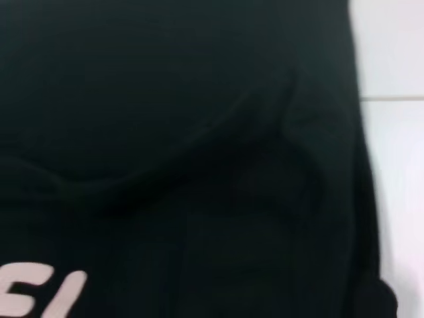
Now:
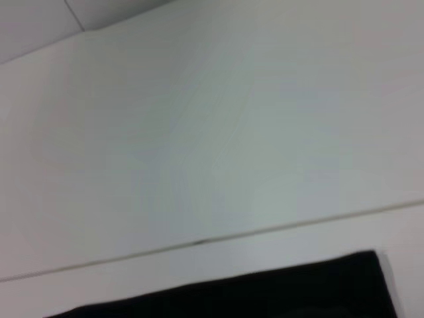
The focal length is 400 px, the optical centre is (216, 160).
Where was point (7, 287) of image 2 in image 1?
out of view
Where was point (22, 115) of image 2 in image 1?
out of view
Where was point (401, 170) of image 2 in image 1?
out of view
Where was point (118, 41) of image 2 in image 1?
out of view
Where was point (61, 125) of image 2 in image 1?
out of view
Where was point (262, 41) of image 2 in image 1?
out of view
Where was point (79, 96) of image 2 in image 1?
out of view
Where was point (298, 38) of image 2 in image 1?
out of view
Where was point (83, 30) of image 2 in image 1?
out of view
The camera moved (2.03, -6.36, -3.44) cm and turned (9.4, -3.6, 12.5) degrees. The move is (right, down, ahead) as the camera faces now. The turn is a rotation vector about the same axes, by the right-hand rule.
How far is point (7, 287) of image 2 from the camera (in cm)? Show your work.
In image 1: out of view, so can't triangulate
Depth by eye ~ 40.1 cm
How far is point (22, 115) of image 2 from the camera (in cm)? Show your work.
In image 1: out of view, so can't triangulate
Depth by eye ~ 67.1 cm
